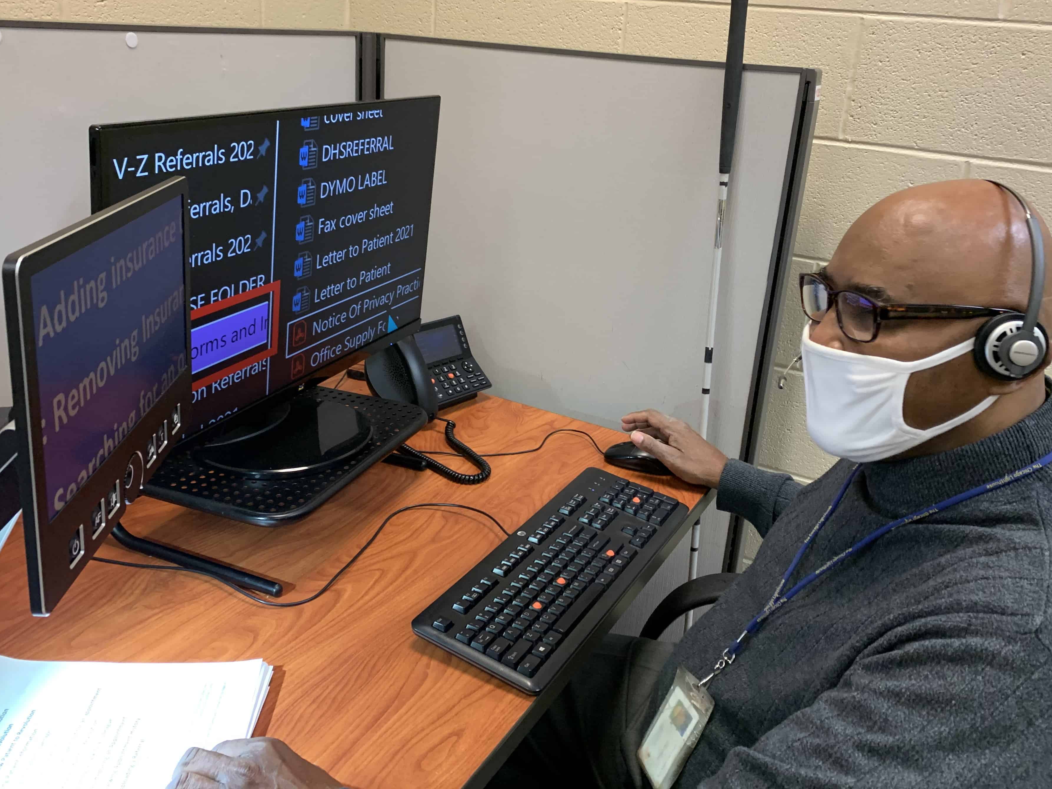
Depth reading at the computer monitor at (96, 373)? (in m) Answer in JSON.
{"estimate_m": 1.02}
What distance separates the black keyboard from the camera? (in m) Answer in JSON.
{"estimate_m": 1.25}
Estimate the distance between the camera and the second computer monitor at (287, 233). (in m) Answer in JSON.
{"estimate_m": 1.31}
